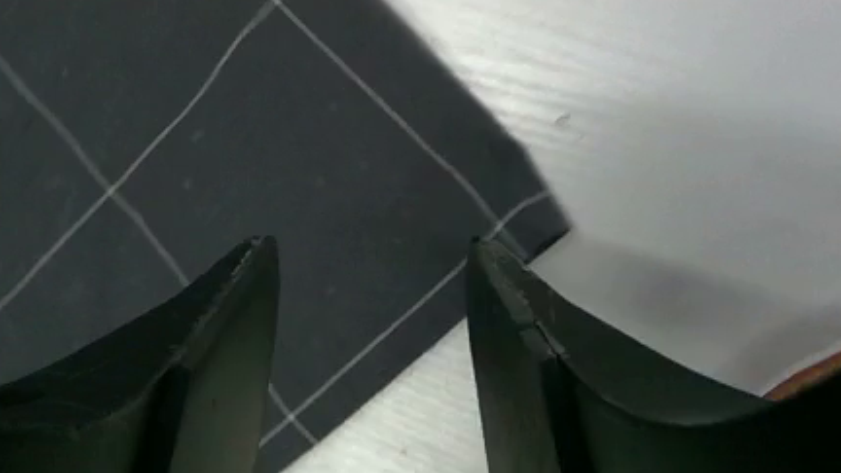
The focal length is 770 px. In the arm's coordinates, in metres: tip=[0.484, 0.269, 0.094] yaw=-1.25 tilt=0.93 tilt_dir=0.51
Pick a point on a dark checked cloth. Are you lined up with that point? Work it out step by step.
Dark checked cloth: pixel (67, 61)
Going straight down, the gripper lands at: (443, 230)
Error right in the picture ≈ -0.128 m
Error up in the picture ≈ 0.057 m
Picture right, in the arm's axes = (cos(yaw), sin(yaw)) = (cos(-1.25), sin(-1.25)) = (0.315, -0.949)
Picture up, in the arm's axes = (-sin(yaw), cos(yaw)) = (0.949, 0.315)
Move = error right × picture right + error up × picture up = -0.128 × (0.315, -0.949) + 0.057 × (0.949, 0.315) = (0.014, 0.139) m
Goal = tip + move = (0.484, 0.269) + (0.014, 0.139) = (0.498, 0.408) m
Length of the move = √(0.014² + 0.139²) = 0.140 m
Lined up (within 0.02 m)? 0.140 ≥ 0.02, so no
